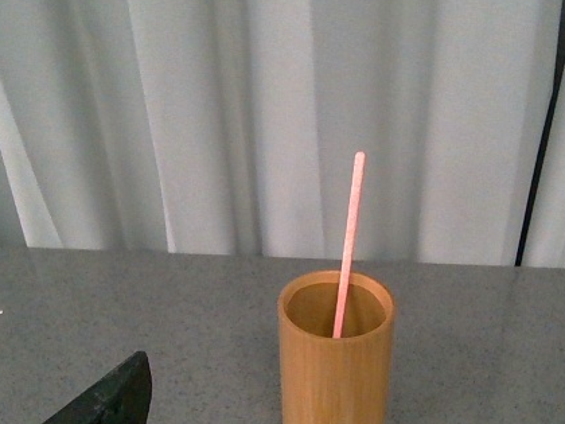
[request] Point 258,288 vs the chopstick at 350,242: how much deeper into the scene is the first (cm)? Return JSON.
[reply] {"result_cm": 22.6}
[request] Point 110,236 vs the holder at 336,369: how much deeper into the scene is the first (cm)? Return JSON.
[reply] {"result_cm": 40.2}
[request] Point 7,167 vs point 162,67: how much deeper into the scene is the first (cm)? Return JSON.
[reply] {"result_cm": 9.0}
